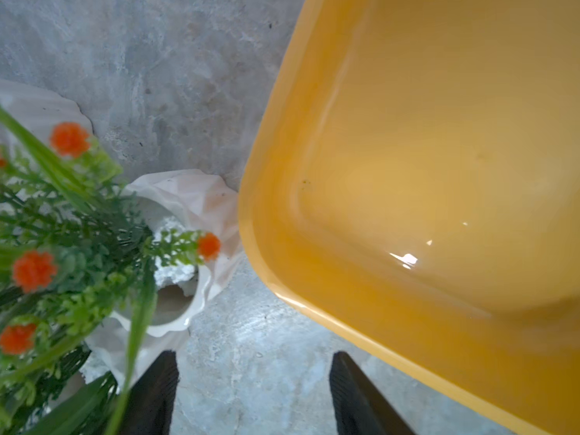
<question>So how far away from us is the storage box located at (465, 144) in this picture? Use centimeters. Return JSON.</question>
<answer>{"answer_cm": 18.7}</answer>
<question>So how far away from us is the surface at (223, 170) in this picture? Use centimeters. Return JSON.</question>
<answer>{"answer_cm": 20.6}</answer>
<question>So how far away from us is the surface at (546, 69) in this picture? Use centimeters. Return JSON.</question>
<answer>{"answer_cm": 17.6}</answer>
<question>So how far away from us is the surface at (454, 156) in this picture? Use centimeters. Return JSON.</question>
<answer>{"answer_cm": 18.9}</answer>
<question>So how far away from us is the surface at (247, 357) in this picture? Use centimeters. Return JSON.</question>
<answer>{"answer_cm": 23.8}</answer>
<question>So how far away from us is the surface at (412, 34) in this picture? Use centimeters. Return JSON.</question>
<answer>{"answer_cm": 17.8}</answer>
